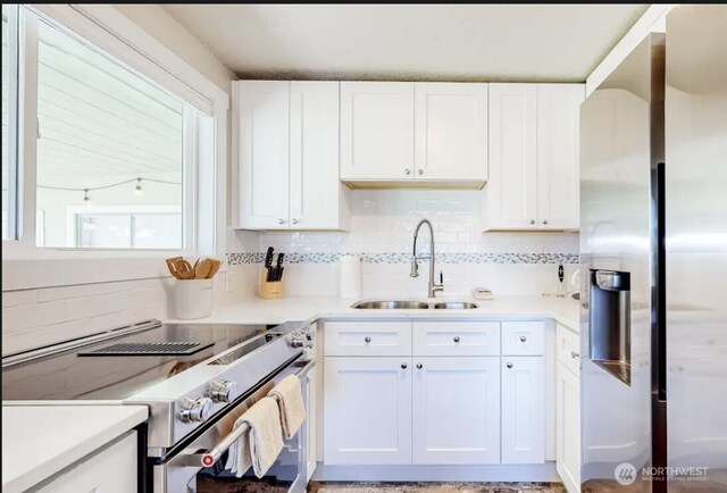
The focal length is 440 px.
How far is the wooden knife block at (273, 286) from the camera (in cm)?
272.3
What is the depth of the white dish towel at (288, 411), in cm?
151.7
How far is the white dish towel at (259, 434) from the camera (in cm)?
123.9
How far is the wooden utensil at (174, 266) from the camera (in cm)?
193.0
